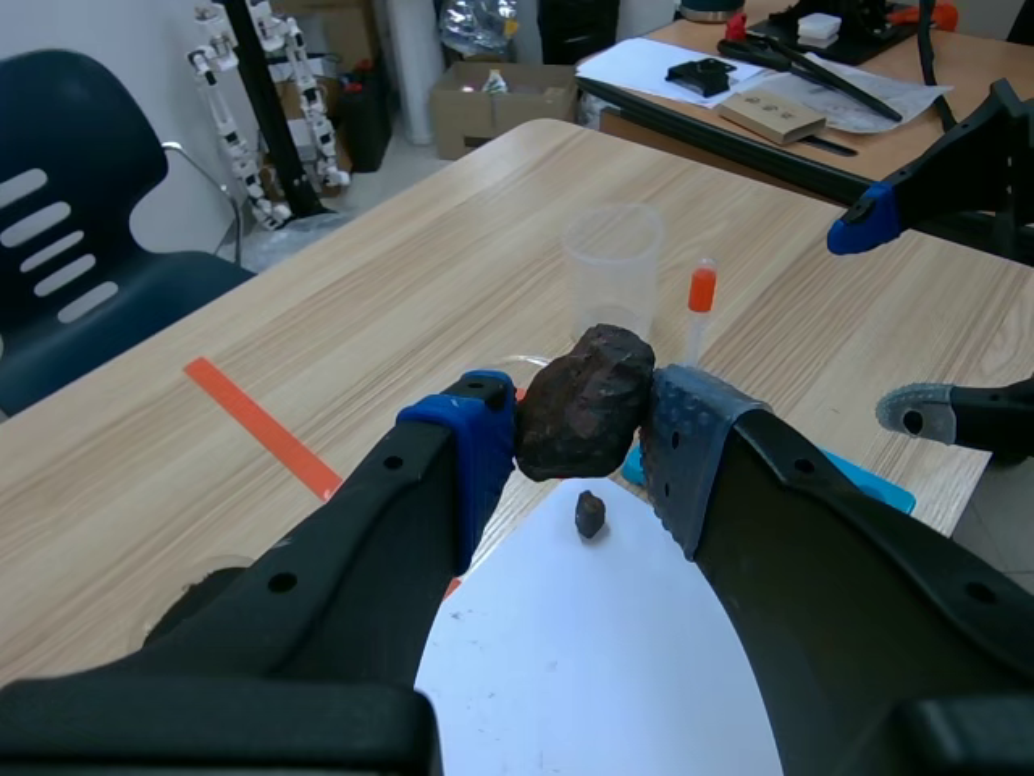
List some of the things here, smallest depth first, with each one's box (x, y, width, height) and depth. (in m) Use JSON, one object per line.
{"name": "blue plastic object", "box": [396, 370, 119, 204], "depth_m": 0.128}
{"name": "blue plastic object", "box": [827, 183, 75, 72], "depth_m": 0.286}
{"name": "tube with orange cap", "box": [682, 259, 35, 108], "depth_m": 0.325}
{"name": "blue plastic object", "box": [622, 443, 294, 71], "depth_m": 0.341}
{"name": "white paper sheet", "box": [417, 480, 365, 296], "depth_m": 0.354}
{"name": "clear plastic cup", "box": [562, 204, 102, 136], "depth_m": 0.503}
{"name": "cardboard box", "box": [717, 89, 109, 57], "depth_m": 0.719}
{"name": "white paper sheet", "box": [753, 53, 199, 81], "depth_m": 0.752}
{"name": "white paper sheet", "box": [577, 39, 192, 69], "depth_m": 0.883}
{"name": "dark blue chair", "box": [0, 50, 252, 364], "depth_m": 0.961}
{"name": "white humanoid robot", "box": [187, 0, 162, 230], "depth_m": 1.650}
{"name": "cardboard box", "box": [430, 61, 147, 99], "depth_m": 2.099}

